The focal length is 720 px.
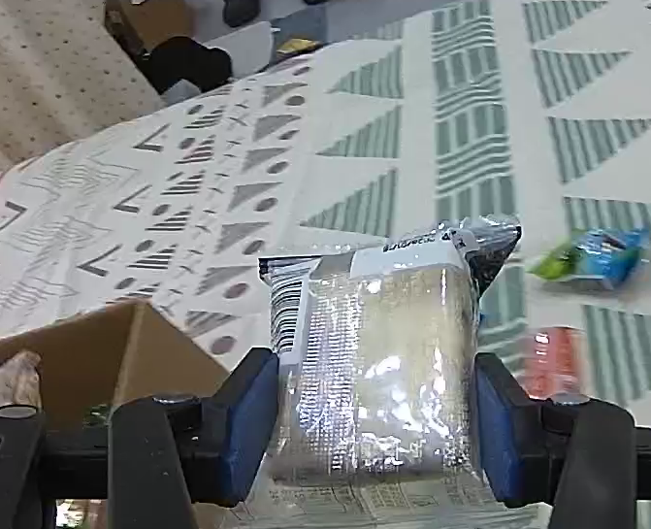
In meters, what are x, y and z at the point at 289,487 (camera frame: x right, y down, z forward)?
(-0.006, 0.038, 0.121)

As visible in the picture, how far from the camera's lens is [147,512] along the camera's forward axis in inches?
2.73

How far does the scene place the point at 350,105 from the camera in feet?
1.91

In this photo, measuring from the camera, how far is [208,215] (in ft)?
1.86

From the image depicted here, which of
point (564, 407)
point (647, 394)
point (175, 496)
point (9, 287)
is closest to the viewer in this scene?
point (175, 496)

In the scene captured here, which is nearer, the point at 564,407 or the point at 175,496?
the point at 175,496

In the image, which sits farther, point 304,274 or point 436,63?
point 436,63

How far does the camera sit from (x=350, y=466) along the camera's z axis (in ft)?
0.39

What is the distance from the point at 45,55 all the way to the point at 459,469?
3.254 feet

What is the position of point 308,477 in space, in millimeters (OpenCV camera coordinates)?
(-3, 36, 120)

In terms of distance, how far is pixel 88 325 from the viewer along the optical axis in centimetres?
34.9

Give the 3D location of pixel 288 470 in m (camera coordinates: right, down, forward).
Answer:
(-0.007, 0.035, 0.121)

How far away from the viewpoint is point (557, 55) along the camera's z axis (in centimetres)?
49.4

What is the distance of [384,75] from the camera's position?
586 millimetres

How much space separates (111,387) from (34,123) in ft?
2.33

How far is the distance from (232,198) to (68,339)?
0.24 meters

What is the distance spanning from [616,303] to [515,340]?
53mm

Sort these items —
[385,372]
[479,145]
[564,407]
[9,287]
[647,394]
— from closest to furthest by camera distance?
[564,407], [385,372], [647,394], [479,145], [9,287]

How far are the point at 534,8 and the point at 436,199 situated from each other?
217 millimetres

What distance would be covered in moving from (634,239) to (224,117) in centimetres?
43.0

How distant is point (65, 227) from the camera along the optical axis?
2.173 ft

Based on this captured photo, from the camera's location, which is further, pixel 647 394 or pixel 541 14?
pixel 541 14

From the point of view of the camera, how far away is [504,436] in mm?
98
